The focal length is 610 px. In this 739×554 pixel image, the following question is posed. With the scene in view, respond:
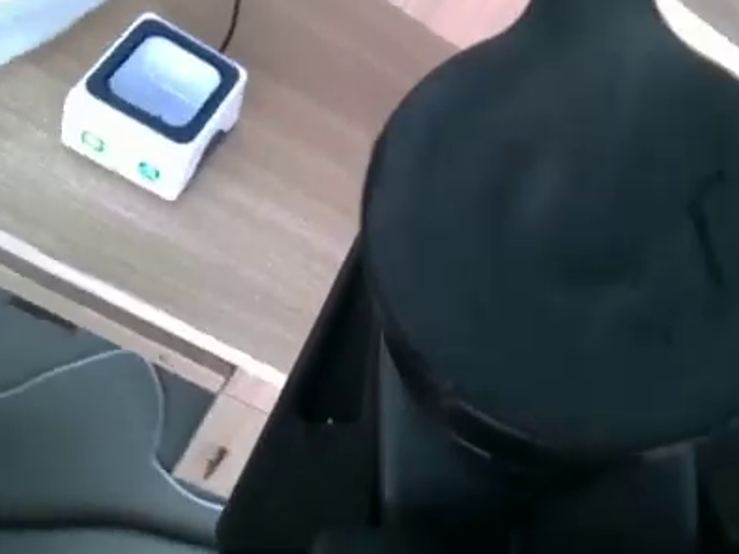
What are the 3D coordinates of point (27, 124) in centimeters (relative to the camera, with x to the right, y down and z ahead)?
(-23.9, -10.8, 44.9)

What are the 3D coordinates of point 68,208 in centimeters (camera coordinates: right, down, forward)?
(-20.5, -4.7, 43.7)

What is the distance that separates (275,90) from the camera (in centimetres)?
52.8

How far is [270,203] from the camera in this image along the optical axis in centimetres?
48.9

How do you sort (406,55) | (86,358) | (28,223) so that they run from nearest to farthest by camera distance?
(28,223), (406,55), (86,358)

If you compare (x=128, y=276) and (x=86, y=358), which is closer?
(x=128, y=276)

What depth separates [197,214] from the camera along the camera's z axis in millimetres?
466

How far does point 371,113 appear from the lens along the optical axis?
0.554 m

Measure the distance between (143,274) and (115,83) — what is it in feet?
0.425

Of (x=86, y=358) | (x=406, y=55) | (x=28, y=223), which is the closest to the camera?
(x=28, y=223)

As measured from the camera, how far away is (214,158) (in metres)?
0.485

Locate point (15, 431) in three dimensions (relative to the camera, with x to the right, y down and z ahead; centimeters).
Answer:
(-49.3, 21.6, 91.0)

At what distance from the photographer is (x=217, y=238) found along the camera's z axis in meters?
0.464

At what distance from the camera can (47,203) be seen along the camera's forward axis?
1.423ft

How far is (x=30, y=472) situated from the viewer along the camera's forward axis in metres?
0.896

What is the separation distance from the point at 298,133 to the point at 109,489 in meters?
0.658

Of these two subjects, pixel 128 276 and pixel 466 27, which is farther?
pixel 466 27

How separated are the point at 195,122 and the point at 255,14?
17.6cm

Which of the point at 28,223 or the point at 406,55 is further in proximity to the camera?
the point at 406,55

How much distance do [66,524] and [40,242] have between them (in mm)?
619

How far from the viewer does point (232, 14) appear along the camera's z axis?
0.545m

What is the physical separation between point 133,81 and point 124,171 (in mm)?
64

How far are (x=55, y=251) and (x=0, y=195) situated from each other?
51 mm
